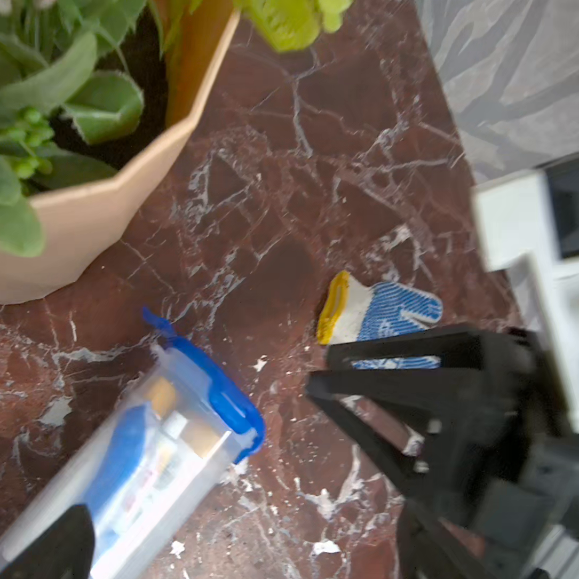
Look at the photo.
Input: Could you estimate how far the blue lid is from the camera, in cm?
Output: 19.8 cm
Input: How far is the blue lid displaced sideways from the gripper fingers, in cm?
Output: 0.5 cm left
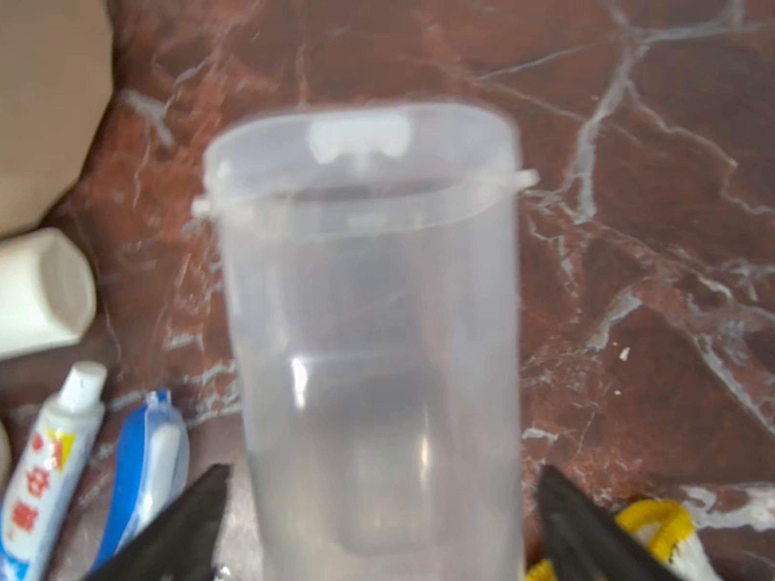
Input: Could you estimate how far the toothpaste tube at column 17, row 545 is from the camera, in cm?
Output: 12.6 cm
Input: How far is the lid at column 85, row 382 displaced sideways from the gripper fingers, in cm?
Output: 11.4 cm left
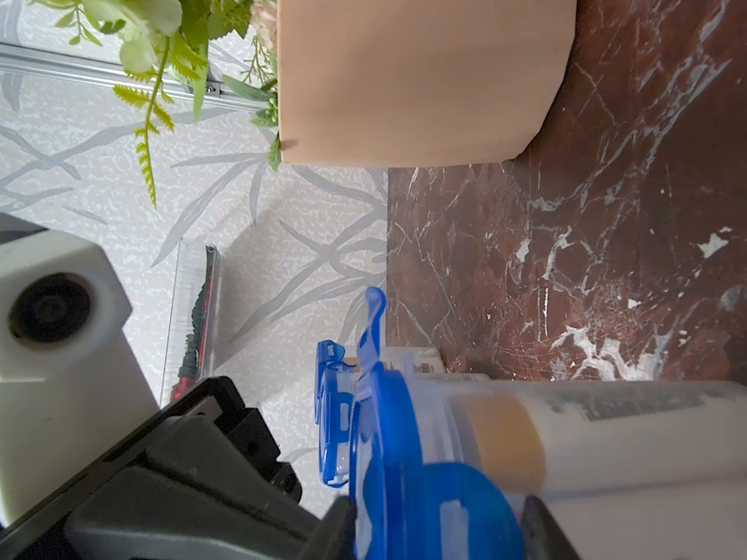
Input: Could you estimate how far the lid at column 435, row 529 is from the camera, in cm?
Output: 8.1 cm
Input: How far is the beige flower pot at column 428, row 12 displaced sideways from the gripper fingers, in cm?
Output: 0.5 cm left
